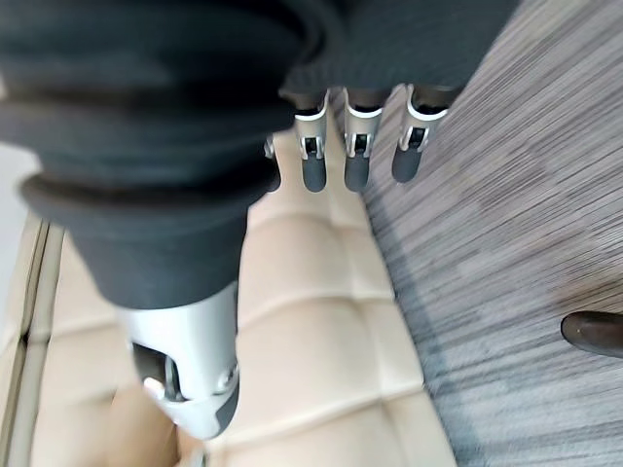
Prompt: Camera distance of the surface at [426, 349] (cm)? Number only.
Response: 72.3

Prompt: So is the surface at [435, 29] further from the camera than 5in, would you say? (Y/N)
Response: N.

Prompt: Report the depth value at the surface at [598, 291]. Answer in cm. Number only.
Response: 52.0

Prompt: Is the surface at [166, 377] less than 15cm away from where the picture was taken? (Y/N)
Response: Y.

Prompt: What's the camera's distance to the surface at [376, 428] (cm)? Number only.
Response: 49.2

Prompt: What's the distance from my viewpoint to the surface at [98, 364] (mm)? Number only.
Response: 854

